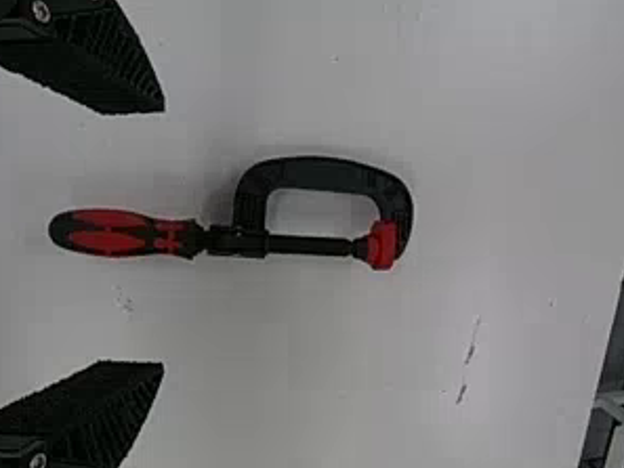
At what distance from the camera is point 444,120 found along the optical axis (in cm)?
29.4

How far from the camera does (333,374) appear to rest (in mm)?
332

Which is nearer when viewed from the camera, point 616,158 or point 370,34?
point 370,34

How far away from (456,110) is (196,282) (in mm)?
201

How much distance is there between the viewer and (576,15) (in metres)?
0.29

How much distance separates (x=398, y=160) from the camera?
29.5cm

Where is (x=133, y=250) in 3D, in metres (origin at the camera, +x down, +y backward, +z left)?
(0.009, -0.243, 0.094)

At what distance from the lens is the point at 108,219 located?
239 mm

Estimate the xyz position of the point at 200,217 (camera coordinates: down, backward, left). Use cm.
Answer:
(-1.0, -27.8, 6.7)

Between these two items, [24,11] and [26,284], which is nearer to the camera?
[24,11]

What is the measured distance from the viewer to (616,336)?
4.666 ft

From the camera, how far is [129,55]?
5.96 inches

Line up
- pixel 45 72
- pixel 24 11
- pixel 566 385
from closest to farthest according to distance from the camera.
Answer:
1. pixel 24 11
2. pixel 45 72
3. pixel 566 385

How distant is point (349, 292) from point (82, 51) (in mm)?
225

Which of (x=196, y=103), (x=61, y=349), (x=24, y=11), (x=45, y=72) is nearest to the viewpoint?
(x=24, y=11)

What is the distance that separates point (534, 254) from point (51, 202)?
0.33 meters

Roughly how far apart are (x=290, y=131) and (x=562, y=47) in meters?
0.19

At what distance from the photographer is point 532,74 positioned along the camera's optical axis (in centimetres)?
29.8

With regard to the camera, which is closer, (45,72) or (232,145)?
(45,72)

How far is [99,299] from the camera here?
279 millimetres

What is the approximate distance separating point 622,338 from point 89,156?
1682 millimetres

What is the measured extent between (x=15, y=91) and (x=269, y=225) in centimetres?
15.2

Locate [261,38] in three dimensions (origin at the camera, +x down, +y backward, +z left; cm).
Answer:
(-11.0, -25.7, 2.8)
